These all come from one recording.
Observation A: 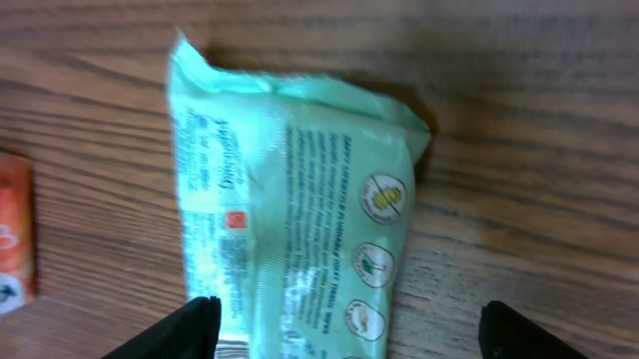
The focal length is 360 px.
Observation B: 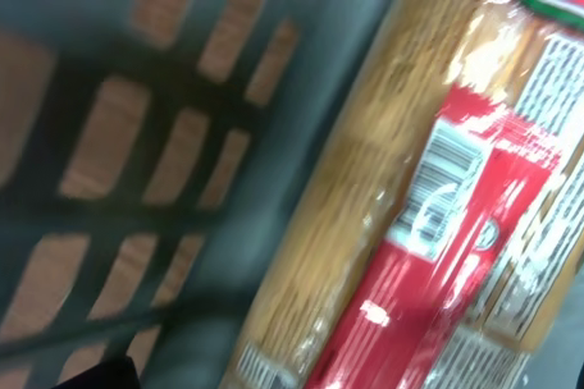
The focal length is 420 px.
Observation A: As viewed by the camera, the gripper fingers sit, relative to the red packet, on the right.
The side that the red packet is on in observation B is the right.
